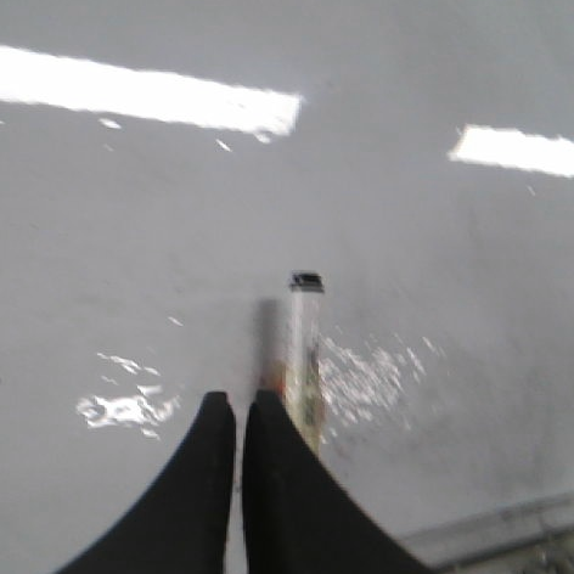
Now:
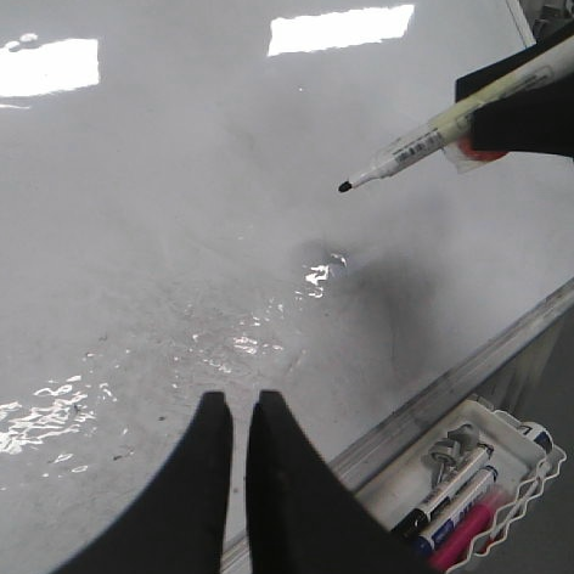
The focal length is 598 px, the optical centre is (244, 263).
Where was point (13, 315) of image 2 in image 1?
[248, 286]
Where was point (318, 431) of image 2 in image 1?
[449, 493]
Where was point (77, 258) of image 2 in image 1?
[305, 260]
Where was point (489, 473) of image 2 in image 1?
out of view
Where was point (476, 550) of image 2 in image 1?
out of view
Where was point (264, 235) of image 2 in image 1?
[455, 299]
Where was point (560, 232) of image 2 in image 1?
out of view
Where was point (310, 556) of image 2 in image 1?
on the gripper
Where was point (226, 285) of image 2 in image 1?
[411, 329]
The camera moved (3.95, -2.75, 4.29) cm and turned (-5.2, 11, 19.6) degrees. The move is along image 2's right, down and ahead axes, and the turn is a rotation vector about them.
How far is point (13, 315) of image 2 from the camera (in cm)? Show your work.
Same point in image 1: (248, 286)
Lens distortion: small
Corrected for the turn = (248, 286) rotated by (5.2, -11, -19.6) degrees = (132, 250)
Parallax in x = 132 - 13 = 119 px
Pixels from centre = 132 - 244 = -112 px
Depth = (focal length · move right - pixels from centre · move ahead) / parallax = (598 · 3.95 - (-112) · 4.29) / 119 = (2362.1 - (-480.48)) / 119 = 2842.58 / 119 = 23.9 cm
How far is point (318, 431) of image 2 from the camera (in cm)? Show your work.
Same point in image 1: (449, 493)
Lens distortion: small
Corrected for the turn = (449, 493) rotated by (5.2, -11, -19.6) degrees = (376, 367)
Parallax in y = 367 - 431 = -64 px
Pixels from centre = 367 - 263 = 104 px
Depth = (focal length · move down - pixels from centre · move ahead) / parallax = (598 · (-2.75) - 104 · 4.29) / (-64) = (-1644.5 - 446.16) / (-64) = -2090.66 / (-64) = 32.7 cm
